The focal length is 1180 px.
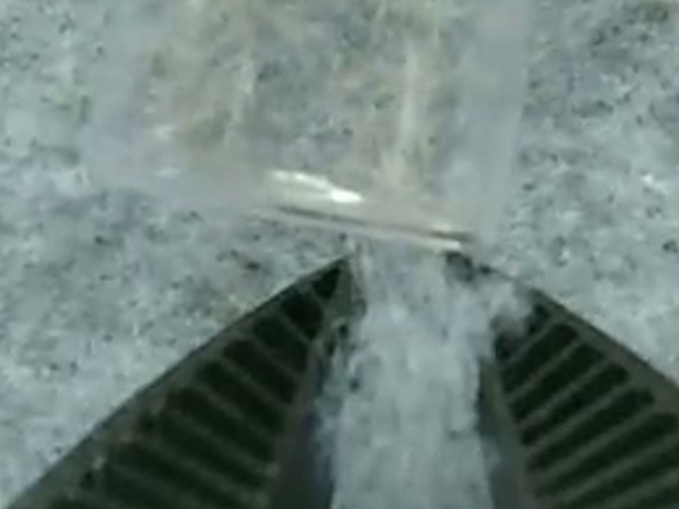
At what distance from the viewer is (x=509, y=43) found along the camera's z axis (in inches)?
5.22

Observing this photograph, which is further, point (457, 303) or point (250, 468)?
point (457, 303)

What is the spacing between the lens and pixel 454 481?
0.134 m

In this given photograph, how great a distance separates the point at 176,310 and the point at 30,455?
0.91 inches

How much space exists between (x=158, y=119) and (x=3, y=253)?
2.3 centimetres

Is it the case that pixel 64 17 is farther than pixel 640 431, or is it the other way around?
pixel 64 17

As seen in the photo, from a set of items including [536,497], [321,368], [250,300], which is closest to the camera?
[536,497]

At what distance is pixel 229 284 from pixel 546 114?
4.1 centimetres

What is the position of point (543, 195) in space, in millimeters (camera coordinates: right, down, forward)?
(23, -7, 132)

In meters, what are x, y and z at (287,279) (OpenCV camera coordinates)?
(-0.006, 0.003, 0.137)

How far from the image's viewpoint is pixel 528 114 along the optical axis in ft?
0.434

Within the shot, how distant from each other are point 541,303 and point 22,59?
0.220 ft

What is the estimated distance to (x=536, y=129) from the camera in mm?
132

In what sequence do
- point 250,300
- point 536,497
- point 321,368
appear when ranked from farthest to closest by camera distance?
point 250,300 → point 321,368 → point 536,497

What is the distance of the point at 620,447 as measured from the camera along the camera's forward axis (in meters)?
0.100

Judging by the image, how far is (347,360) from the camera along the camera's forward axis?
0.128m

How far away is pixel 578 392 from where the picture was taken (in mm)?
107

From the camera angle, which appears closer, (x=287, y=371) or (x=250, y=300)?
(x=287, y=371)

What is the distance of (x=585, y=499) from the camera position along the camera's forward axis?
94mm

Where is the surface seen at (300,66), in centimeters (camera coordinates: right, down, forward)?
(-0.5, -2.2, 13.6)

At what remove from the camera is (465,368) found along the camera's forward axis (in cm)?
12.9
